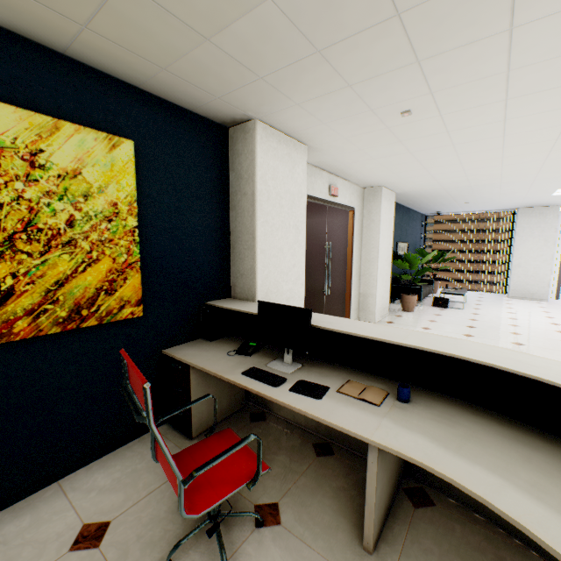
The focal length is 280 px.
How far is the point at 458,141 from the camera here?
3408 mm

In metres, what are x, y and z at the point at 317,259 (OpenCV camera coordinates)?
(0.67, -0.37, 5.05)

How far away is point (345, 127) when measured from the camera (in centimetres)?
303

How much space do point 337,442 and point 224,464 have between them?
1.21 metres

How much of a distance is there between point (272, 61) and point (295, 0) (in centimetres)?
52

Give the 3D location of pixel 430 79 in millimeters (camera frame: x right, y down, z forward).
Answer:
(1147, -1535, 2141)

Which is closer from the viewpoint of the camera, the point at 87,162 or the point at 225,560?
the point at 225,560

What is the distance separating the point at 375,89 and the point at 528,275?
1023 cm

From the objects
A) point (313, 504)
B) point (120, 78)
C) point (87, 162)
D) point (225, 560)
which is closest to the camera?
point (225, 560)

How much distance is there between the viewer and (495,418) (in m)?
1.65

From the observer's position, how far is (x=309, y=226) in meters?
4.74

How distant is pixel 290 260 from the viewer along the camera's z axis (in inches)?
139

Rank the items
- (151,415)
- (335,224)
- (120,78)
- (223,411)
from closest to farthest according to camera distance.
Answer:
(151,415) → (120,78) → (223,411) → (335,224)

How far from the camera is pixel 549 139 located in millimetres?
3328

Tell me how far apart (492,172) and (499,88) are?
318cm

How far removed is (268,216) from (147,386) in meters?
2.33

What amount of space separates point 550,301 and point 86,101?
486 inches

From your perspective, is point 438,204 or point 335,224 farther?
point 438,204

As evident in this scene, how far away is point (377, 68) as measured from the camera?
202 cm

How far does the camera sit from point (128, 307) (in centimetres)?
234

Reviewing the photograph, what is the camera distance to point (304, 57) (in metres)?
1.90

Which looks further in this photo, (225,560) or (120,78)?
(120,78)

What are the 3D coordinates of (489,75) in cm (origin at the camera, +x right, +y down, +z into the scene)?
(156, -152, 209)
